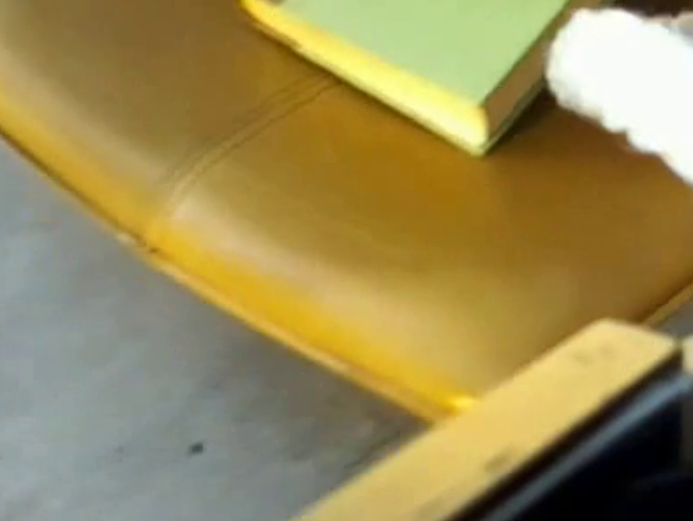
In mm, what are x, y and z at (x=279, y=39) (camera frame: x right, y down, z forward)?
(-27, -94, 562)

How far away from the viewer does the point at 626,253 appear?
1.463 feet

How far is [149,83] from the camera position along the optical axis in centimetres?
55.5

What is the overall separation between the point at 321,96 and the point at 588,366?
0.418m

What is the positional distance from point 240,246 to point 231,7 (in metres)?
0.139

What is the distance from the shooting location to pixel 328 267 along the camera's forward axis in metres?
0.473

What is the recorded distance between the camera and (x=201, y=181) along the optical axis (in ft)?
1.694

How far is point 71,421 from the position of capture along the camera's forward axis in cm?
65.1

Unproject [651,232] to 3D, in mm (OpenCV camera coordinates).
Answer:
(108, -10, 452)

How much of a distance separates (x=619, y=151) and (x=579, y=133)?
0.019 meters

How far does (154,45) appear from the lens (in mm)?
571

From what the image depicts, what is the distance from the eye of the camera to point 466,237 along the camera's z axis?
0.468 meters

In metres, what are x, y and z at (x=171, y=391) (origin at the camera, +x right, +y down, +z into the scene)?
(-0.081, 0.063, 0.668)

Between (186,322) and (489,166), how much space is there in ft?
0.829

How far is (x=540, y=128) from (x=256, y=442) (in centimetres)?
23.6

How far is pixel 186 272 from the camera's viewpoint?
50.3cm

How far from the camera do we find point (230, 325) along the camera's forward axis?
2.294 feet

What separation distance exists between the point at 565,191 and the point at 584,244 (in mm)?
31
